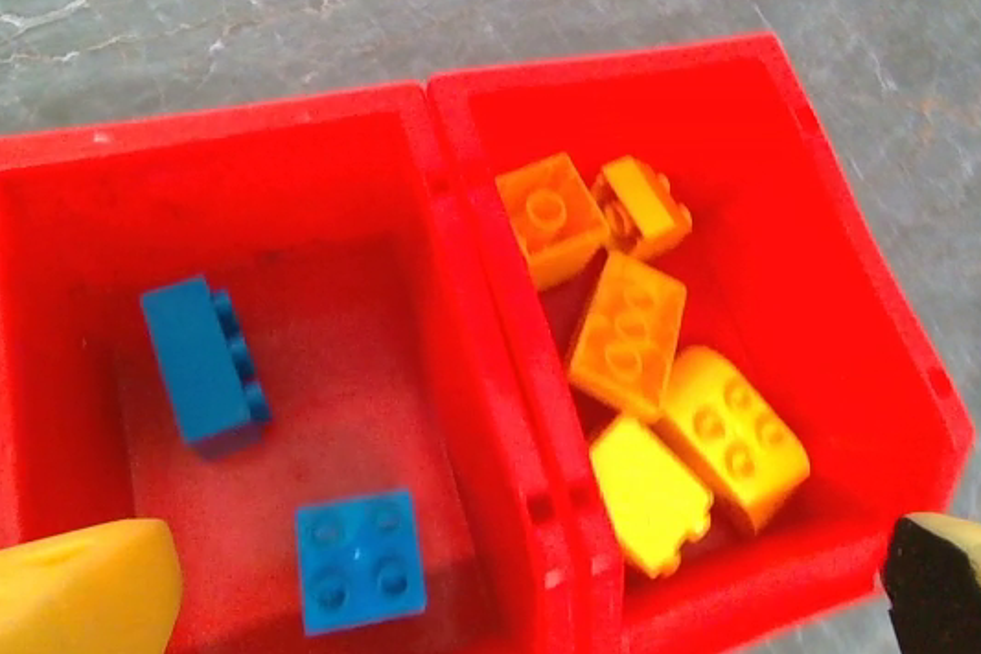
(1) Would pushing the yellow brick at pixel <659, 507> away from the blue lego at pixel <361, 566> send it rightward in this image?
Solution: yes
(2) In a pixel editor, which arrow, right or left, would you hold to drag a marker placed on the blue lego at pixel <361, 566> over to the yellow brick at pixel <659, 507>?
Solution: right
